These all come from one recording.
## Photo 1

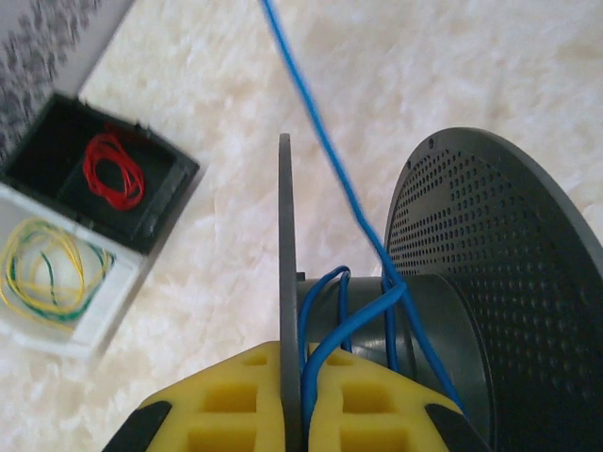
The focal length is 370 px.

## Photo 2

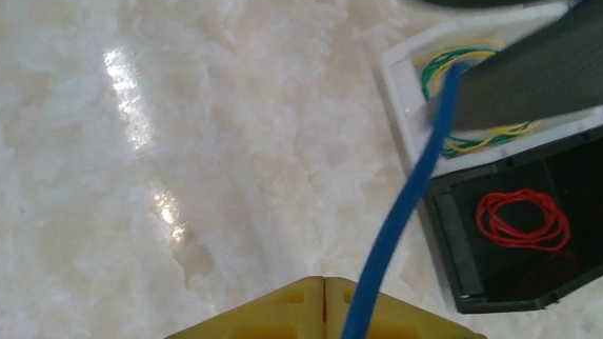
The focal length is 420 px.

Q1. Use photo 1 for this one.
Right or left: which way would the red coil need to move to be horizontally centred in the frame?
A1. Right.

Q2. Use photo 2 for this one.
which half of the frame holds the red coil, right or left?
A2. Right.

